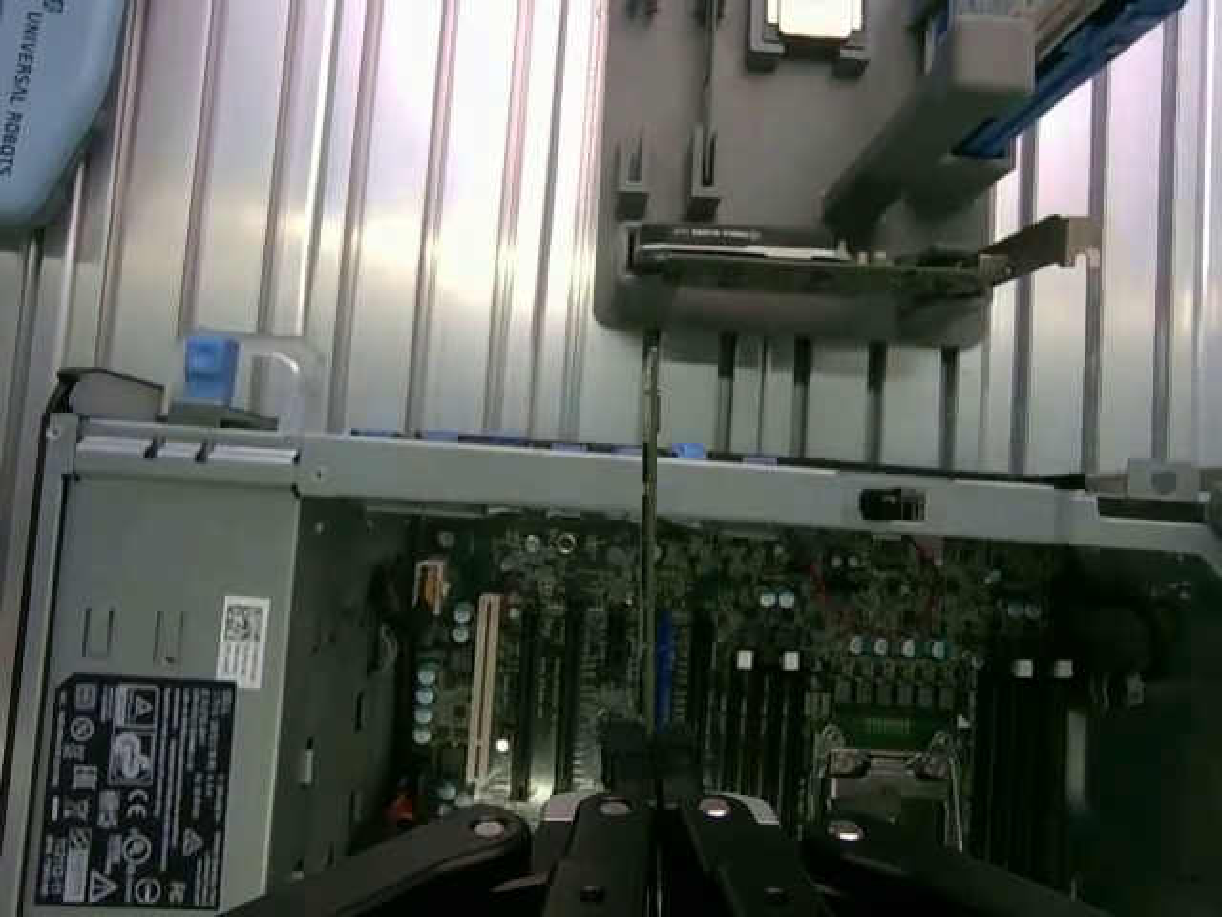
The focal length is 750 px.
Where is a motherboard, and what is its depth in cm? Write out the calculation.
Position in the image: (850, 669)
Edges: (403, 659), (1043, 703)
Span in pixels = √((1043 - 403)² + (703 - 659)²) = 642 px
Physical span ≈ 31.4 cm
Depth = focal length × physical span / span in pixels = 750 × 31.4 / 642 = 36.7 cm
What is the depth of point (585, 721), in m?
0.361
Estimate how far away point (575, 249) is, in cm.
39.2
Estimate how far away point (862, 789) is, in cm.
35.9
